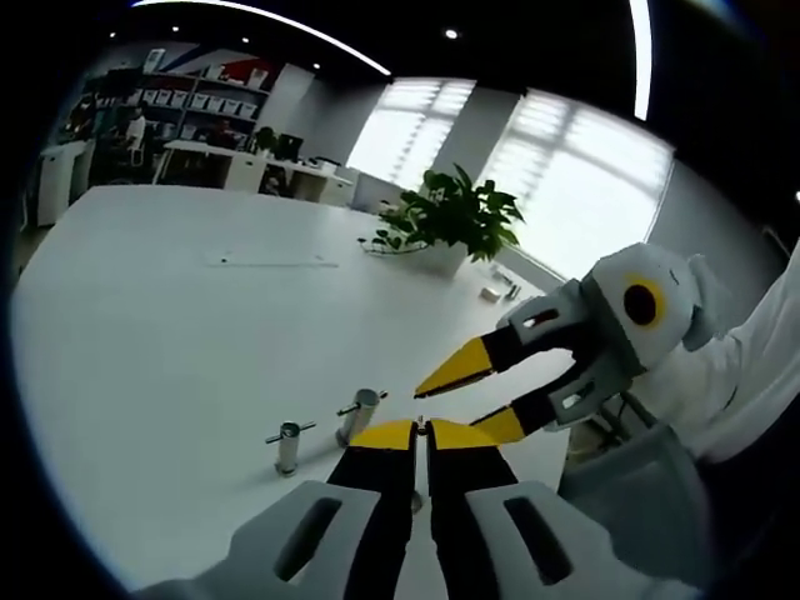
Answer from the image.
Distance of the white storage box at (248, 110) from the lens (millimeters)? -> 3004
